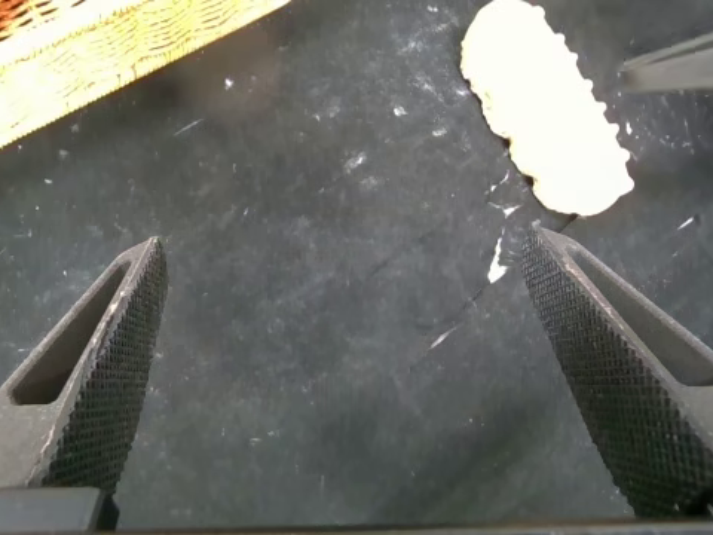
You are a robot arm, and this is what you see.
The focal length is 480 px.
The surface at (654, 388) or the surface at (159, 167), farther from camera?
The surface at (159, 167)
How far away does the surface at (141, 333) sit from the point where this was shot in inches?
3.9 inches
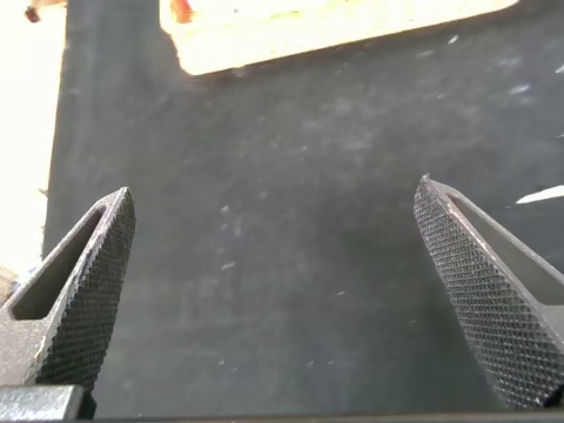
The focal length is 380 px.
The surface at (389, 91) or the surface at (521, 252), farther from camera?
The surface at (389, 91)
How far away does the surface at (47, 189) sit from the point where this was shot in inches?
16.7 inches
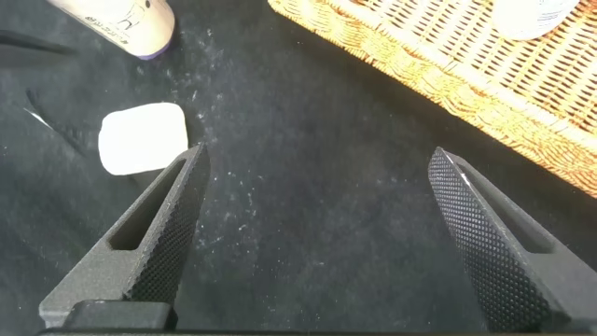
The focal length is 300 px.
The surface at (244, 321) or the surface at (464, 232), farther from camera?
The surface at (244, 321)
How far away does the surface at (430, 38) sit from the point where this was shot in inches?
10.5 inches
